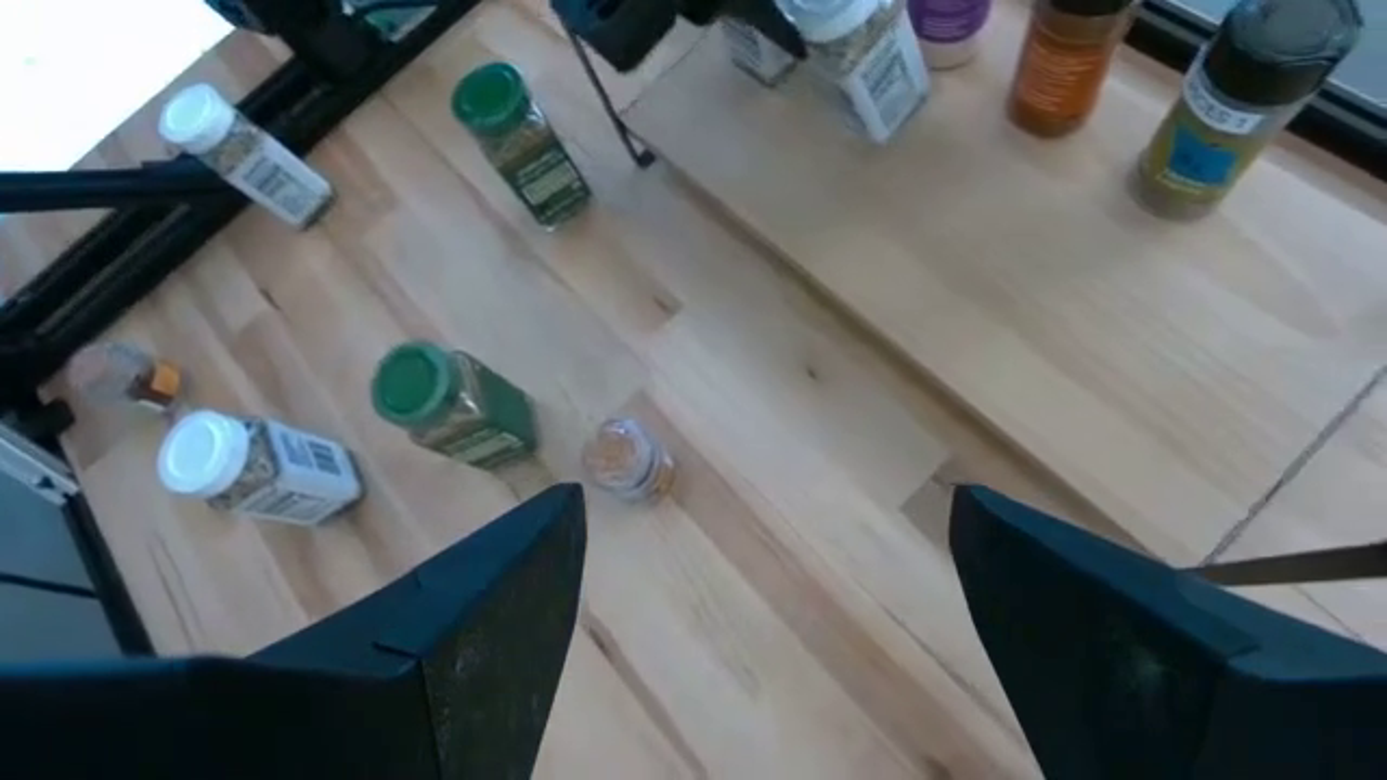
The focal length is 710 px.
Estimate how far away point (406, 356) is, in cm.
35.3
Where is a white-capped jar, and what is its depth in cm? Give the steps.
Location: (271, 473)
Edges: (252, 513), (269, 422)
Apparent size = √((269 - 252)² + (513 - 422)²) = 93 px
Real size ≈ 5.2 cm
Distance = focal length × real size / apparent size = 710 × 5.2 / 93 = 39.7 cm
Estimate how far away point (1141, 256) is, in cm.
35.3
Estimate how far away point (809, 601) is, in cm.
37.9
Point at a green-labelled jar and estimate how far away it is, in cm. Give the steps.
Location: (464, 412)
Edges: (435, 449), (478, 362)
Apparent size = √((478 - 435)² + (449 - 362)²) = 97 px
Real size ≈ 5.2 cm
Distance = focal length × real size / apparent size = 710 × 5.2 / 97 = 38.1 cm
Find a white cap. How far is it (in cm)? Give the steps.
Location: (204, 451)
Edges: (160, 446), (245, 460)
Apparent size = √((245 - 160)² + (460 - 446)²) = 86 px
Real size ≈ 4.7 cm
Distance = focal length × real size / apparent size = 710 × 4.7 / 86 = 38.8 cm
